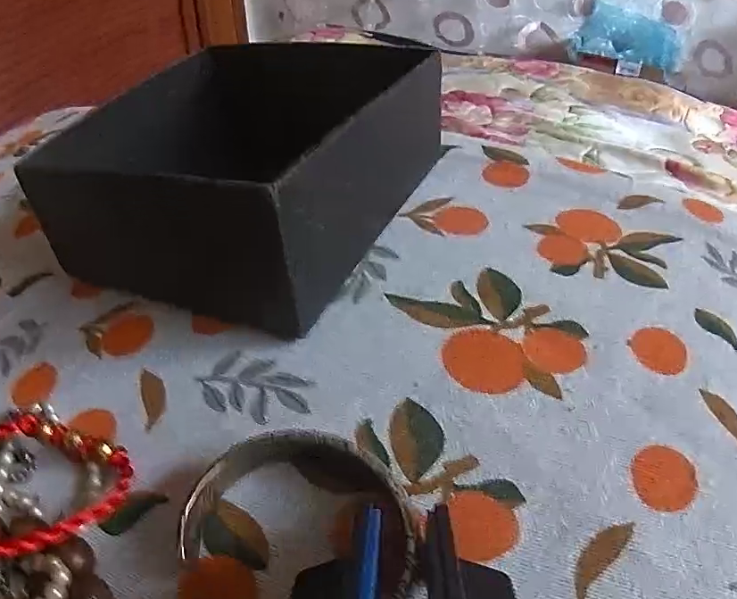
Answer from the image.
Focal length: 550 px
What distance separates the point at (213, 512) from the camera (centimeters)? 13.1 centimeters.
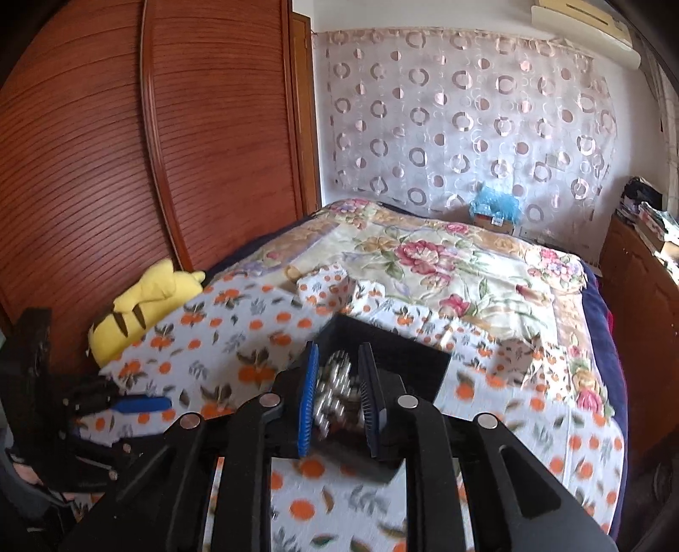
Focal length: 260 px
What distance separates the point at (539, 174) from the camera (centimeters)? 129.4 centimeters.
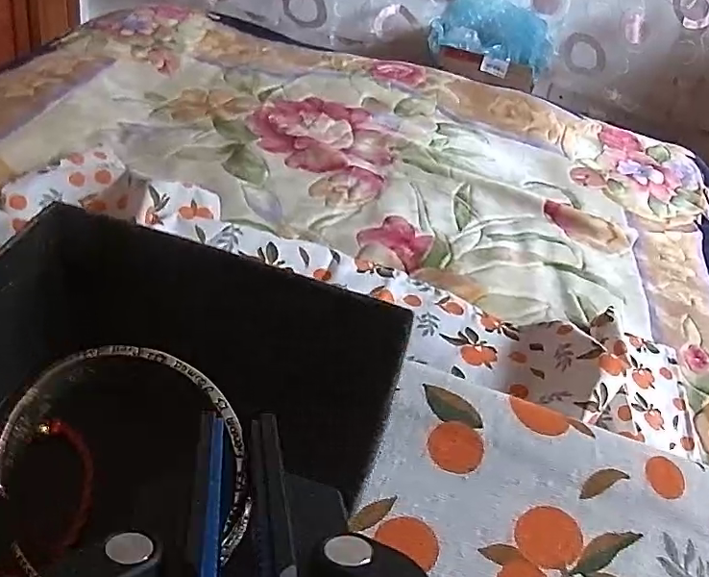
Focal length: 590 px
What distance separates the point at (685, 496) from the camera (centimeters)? 20.5 centimeters.
